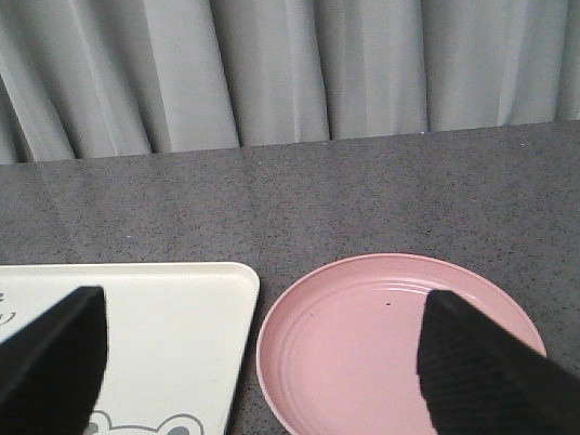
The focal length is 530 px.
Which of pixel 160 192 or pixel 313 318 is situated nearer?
pixel 313 318

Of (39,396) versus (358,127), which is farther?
(358,127)

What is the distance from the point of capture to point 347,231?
22.12 inches

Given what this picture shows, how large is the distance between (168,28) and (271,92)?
0.157m

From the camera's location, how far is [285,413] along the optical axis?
0.371m

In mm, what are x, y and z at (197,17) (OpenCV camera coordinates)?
(-114, -246, 648)

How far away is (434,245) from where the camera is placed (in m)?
0.527

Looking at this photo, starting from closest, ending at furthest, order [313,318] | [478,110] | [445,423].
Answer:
[445,423]
[313,318]
[478,110]

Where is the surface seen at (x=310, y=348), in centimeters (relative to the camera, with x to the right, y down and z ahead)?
(1.6, 10.4, 42.9)

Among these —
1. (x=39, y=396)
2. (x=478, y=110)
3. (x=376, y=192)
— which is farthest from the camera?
(x=478, y=110)

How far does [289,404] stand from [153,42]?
49.5cm

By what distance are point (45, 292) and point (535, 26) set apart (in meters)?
0.616

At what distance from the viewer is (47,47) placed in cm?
71.2

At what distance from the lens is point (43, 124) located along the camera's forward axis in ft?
2.499

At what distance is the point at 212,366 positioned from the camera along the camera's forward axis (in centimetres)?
42.4

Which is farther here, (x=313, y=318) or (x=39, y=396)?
(x=313, y=318)

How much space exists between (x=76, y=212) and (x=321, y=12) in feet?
1.291

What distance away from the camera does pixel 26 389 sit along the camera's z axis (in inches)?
3.12

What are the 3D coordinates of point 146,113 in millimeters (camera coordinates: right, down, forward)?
(-204, -149, 752)

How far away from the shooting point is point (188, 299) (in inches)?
19.39

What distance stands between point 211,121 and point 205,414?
444mm

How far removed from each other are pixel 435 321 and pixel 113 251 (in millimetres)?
517

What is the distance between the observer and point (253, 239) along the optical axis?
0.569m
